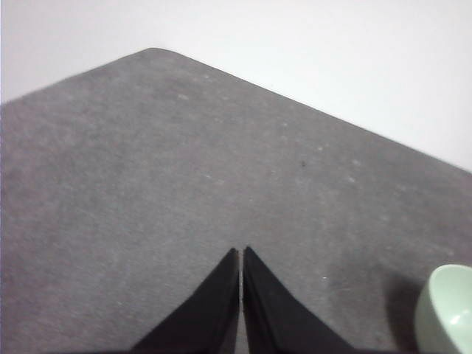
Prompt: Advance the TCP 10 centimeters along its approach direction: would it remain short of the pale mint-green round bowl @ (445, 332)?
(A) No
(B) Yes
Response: A

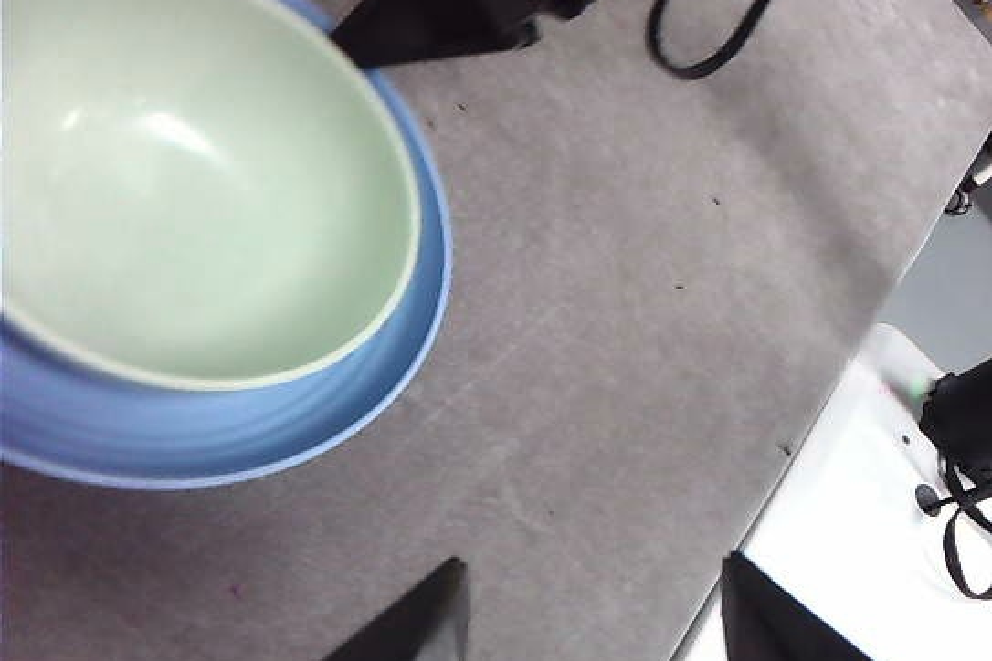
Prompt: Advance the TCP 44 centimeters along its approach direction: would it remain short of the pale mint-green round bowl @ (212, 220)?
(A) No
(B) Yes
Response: A

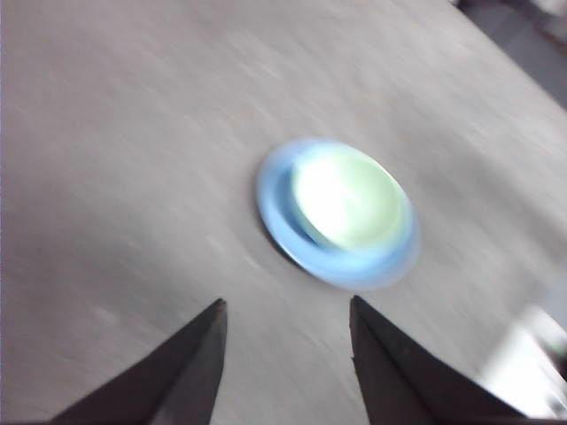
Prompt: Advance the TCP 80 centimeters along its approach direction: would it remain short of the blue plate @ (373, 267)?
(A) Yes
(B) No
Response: B

